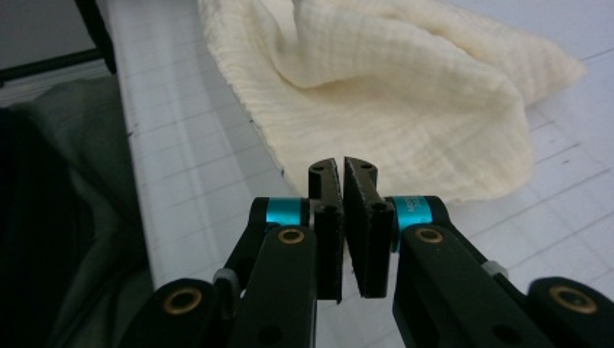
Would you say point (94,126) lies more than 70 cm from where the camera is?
no
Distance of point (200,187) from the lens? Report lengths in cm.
17.0 cm
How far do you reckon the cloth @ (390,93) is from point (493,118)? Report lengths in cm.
5.8 cm
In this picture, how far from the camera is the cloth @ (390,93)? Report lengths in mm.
188 mm
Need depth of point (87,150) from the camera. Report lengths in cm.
28.4 cm
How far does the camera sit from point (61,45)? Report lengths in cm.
114.4 cm
